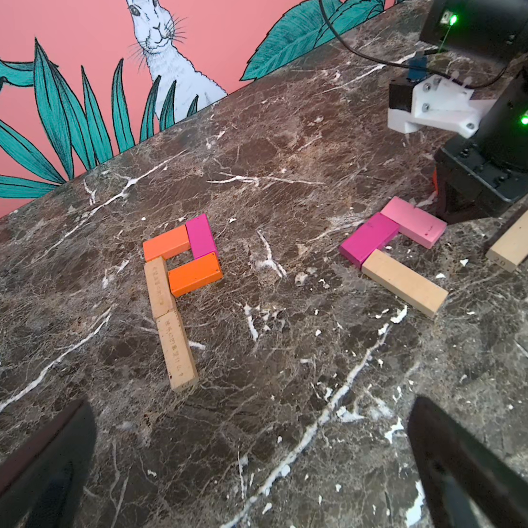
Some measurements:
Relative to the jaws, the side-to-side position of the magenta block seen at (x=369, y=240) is 13 cm to the right.
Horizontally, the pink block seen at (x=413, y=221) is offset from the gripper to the right.
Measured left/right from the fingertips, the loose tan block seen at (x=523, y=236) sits 26 cm to the right.
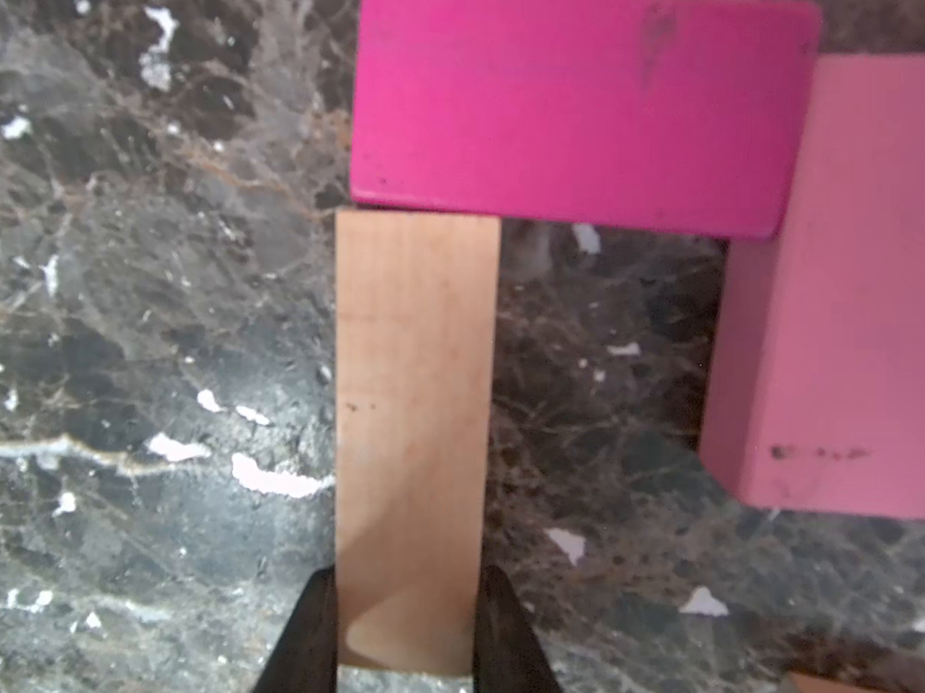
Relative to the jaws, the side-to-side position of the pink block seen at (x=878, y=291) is 7 cm to the right.
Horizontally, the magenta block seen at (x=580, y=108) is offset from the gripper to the right.
